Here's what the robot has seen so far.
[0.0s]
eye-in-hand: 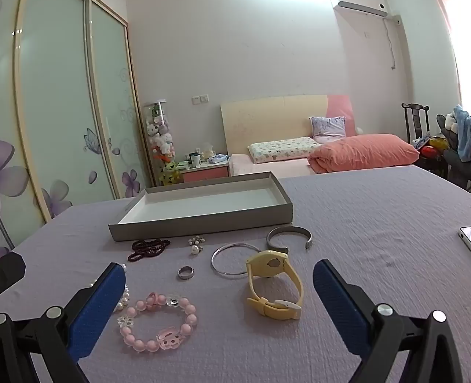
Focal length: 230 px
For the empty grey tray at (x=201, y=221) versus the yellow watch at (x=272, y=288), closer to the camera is the yellow watch.
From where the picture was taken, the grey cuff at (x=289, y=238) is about 0.329 m away.
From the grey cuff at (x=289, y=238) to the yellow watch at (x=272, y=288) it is 0.110 m.
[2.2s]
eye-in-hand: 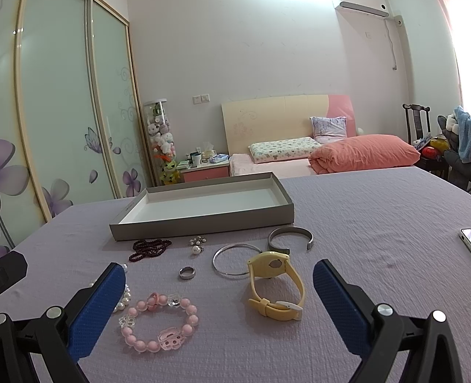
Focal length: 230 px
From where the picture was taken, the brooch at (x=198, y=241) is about 0.344 m away.
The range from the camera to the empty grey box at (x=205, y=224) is 0.361 m.
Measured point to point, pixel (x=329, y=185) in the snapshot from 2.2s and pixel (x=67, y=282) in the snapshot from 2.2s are 0.568 m apart.
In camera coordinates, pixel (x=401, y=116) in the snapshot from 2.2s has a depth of 2.345 m.
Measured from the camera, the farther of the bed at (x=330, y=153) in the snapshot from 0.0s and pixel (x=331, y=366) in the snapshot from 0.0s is the bed at (x=330, y=153) in the snapshot from 0.0s.
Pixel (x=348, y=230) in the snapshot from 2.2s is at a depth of 0.321 m.
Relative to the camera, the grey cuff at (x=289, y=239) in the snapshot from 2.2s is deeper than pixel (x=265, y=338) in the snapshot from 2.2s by 0.154 m.
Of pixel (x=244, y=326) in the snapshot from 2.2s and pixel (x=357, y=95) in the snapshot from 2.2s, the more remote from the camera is pixel (x=357, y=95) in the snapshot from 2.2s.
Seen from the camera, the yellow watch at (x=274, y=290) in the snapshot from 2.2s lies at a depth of 0.233 m.
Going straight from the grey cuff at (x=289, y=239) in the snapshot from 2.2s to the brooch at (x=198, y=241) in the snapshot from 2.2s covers 0.140 m.
